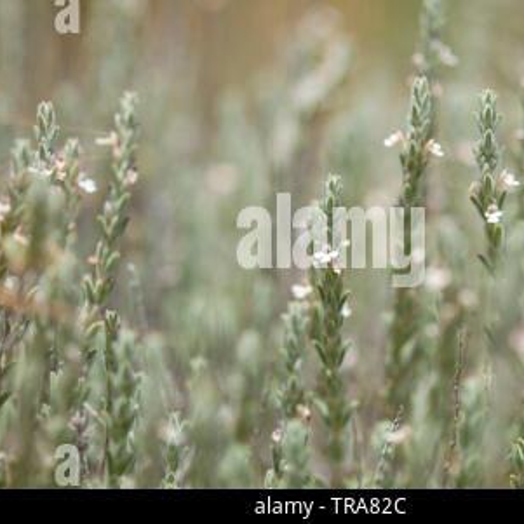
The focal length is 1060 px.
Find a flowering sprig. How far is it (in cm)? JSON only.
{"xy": [107, 260], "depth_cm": 35.0}
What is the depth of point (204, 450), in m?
0.35
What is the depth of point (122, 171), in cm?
36.1
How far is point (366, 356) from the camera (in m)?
0.50
